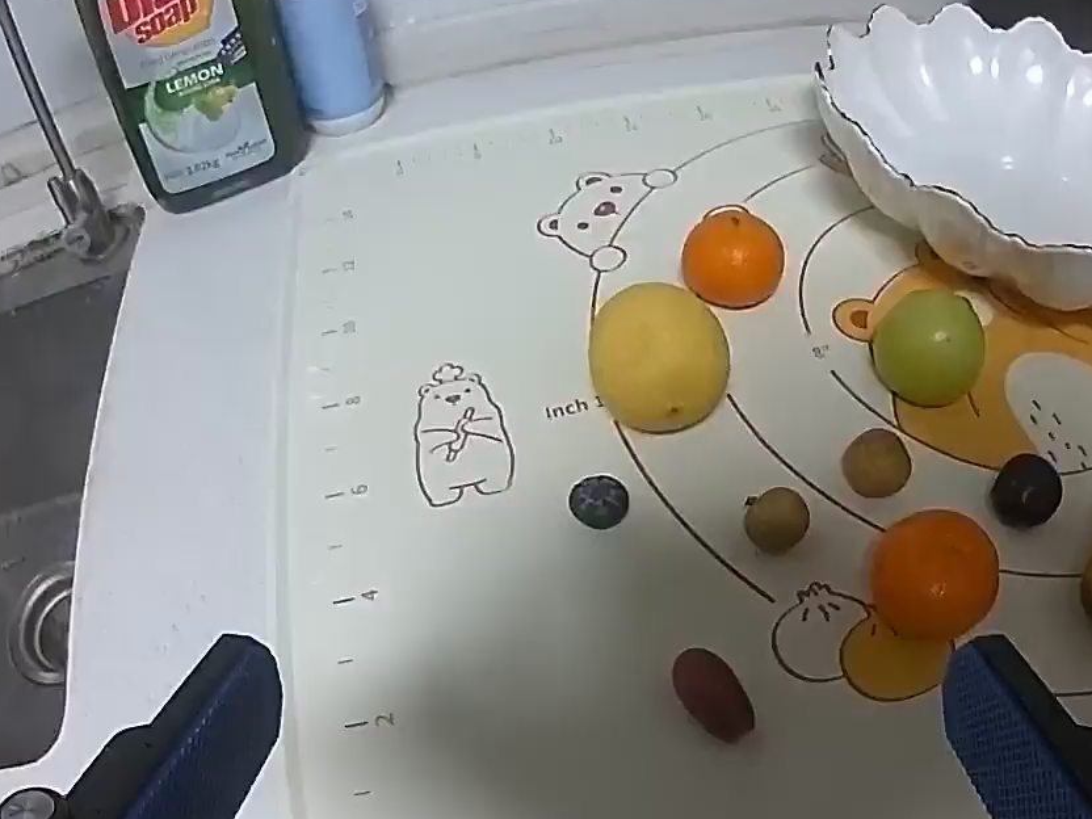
Mirror this picture across its vertical midline: is the tap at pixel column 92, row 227 now right or left of centre?
Answer:
Right.
If the photo is cropped starting at the upper edge, would the tap be removed before the lemon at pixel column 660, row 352?
Answer:
Yes.
Suppose the picture is drawn on a screen starting at its bottom row. Which shows up first, the lemon or the tap?
Answer:
The lemon.
If the camera photo were rotated 180 degrees, which side of the lemon would the tap appear on: left or right?
Answer:
Right.
In a camera frame with z pointing forward, is the z-offset from the tap to the lemon positive or negative?
Answer:
Negative.
